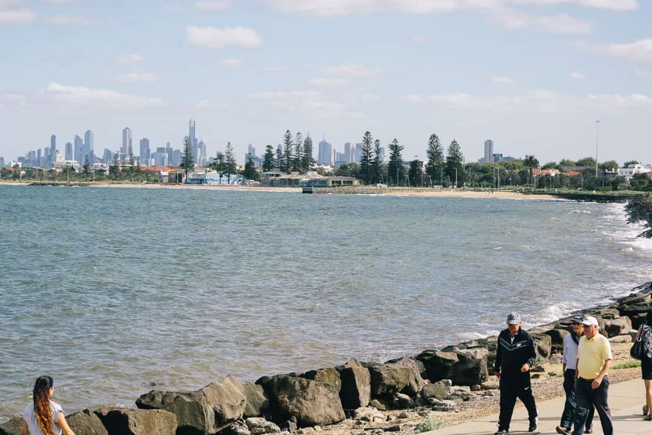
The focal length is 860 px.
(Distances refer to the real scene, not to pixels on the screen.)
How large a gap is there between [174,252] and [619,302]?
30.6m

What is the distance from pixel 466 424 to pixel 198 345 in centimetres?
1125

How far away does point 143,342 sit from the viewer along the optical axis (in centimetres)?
2358

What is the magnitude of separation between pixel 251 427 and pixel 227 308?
15239 millimetres

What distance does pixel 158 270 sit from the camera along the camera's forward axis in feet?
140

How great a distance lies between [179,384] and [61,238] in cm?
4941

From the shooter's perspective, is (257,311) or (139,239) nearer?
(257,311)

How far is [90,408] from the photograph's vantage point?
1657cm

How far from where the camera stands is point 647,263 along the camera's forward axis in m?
50.1

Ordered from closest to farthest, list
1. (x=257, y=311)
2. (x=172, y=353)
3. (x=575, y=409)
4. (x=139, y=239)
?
(x=575, y=409)
(x=172, y=353)
(x=257, y=311)
(x=139, y=239)

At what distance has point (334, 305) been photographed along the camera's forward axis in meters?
31.0

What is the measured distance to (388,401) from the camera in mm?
16906

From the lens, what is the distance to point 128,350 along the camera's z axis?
73.3 feet

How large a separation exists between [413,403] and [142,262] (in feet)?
105

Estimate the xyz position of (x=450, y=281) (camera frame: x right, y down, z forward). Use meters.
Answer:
(5.57, 2.88, 39.16)

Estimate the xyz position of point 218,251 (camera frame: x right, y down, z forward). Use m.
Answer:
(-6.84, 2.14, 54.70)

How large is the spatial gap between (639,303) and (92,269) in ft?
85.3

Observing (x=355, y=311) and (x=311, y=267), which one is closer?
(x=355, y=311)

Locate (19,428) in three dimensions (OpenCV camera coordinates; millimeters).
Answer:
(-4609, 3176, 12743)

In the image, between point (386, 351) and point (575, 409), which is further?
point (386, 351)

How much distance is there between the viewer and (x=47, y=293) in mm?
33573

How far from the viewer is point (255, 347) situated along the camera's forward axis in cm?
2301

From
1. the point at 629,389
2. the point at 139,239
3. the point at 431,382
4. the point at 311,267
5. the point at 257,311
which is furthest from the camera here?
the point at 139,239
